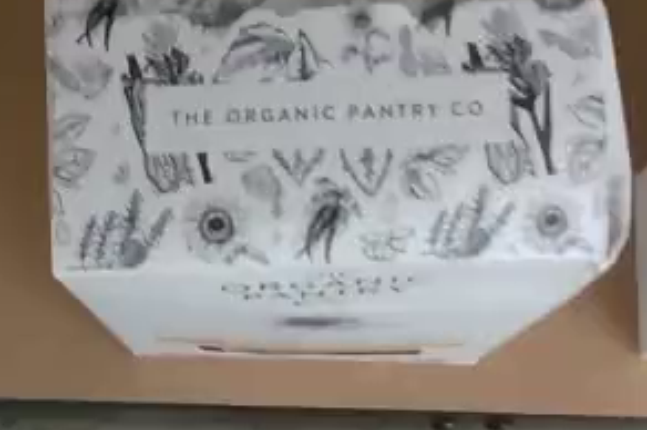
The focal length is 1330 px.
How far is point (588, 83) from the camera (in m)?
0.279
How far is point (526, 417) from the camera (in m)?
0.535
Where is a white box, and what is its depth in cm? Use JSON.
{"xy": [298, 173], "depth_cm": 28.1}
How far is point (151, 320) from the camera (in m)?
0.356
